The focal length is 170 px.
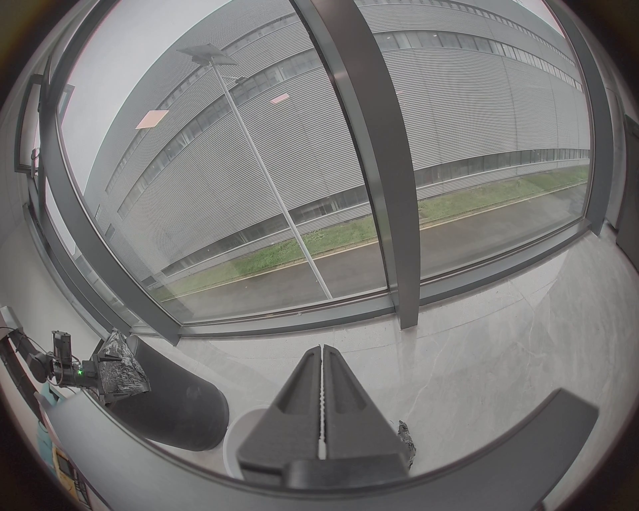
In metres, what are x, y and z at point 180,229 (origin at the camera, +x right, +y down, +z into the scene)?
(-0.528, -0.100, 0.544)

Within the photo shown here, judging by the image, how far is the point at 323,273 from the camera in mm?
637

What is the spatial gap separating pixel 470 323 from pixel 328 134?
73.4 centimetres

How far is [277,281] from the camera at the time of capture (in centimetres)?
67.5

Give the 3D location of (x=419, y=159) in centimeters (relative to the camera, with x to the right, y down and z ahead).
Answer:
(27.5, -26.4, 39.3)

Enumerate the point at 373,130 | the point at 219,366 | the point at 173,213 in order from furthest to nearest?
1. the point at 219,366
2. the point at 173,213
3. the point at 373,130

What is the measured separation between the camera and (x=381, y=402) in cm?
40.3

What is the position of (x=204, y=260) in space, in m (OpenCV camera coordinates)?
(-0.474, 0.022, 0.633)

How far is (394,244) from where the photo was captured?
0.352 m

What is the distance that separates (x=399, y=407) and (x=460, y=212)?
640mm

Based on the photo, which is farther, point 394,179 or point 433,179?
point 433,179

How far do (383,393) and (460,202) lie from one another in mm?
648

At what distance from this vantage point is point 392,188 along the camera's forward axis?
0.282m

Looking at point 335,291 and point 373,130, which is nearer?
point 373,130

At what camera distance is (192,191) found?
45.9 centimetres

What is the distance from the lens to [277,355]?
65.9cm

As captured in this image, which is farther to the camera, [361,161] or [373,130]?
[361,161]

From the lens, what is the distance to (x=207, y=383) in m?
0.518

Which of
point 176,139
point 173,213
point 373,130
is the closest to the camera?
point 373,130

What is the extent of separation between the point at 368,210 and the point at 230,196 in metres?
0.413

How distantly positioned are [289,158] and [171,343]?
4.407 ft

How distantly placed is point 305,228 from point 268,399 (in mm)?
638

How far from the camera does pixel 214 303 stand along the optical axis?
31.53 inches
